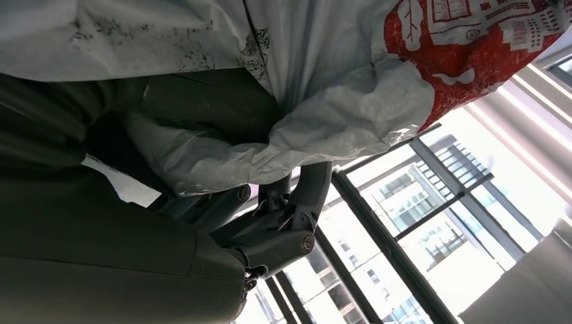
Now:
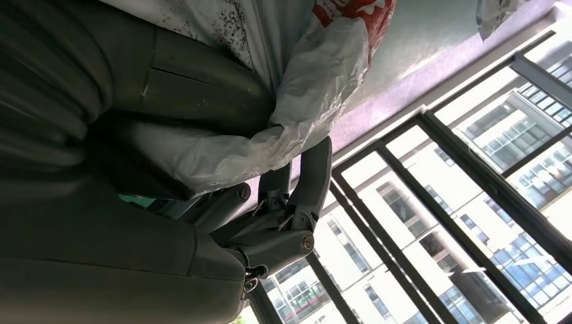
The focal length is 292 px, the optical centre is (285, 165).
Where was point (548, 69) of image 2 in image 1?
[435, 152]
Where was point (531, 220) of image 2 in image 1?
[415, 281]
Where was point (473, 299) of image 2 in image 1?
out of view
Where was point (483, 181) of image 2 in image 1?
[381, 241]
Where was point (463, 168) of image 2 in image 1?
[366, 228]
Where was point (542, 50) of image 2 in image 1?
[433, 137]
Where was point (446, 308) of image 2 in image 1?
out of view
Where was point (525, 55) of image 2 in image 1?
[420, 138]
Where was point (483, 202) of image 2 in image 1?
[379, 261]
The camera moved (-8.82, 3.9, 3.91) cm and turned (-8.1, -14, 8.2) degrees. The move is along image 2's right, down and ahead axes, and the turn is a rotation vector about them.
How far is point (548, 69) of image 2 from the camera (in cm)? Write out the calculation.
In image 1: (435, 152)
Lens distortion: small
Corrected for the turn = (435, 152) rotated by (8.1, 14, -8.2) degrees = (538, 72)
Shift in x = 538 − 548 = -10 px
Pixels from centre = 538 − 285 = 253 px
Depth = (focal length × move right − pixels from centre × move ahead) / shift = (292 × (-8.82) − 253 × 3.91) / (-10) = (-2575.44 − 989.23) / (-10) = -3564.67 / (-10) = 356.5 cm
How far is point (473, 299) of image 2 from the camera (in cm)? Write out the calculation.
In image 1: out of view, so can't triangulate
Estimated depth ≈ 259.7 cm
